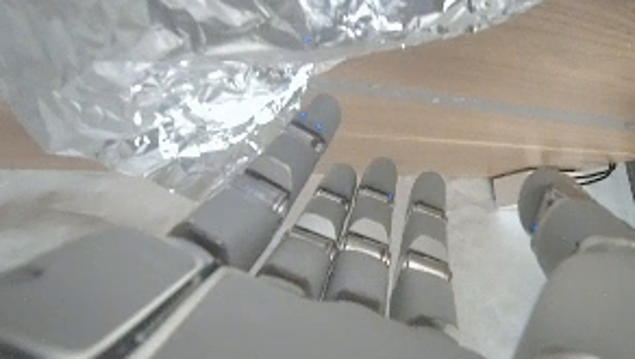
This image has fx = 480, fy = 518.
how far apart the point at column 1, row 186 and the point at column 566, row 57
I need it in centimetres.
It comes to 45.6 centimetres.
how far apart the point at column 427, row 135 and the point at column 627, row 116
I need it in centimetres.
It comes to 19.7 centimetres.
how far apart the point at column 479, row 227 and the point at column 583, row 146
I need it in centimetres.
It comes to 17.0 centimetres.
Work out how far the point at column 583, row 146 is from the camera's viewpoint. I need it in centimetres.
56.1 centimetres or so.
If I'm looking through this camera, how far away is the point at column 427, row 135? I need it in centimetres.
Depth: 46.8 centimetres.
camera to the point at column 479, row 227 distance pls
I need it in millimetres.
About 652 millimetres from the camera.
